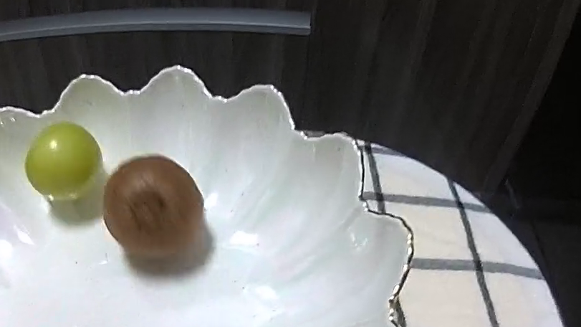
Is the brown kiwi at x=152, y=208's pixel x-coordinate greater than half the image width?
no
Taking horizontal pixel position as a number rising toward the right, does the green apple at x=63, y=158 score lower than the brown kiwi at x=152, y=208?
yes
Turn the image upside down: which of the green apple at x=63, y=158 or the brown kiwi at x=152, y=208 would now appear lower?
the green apple
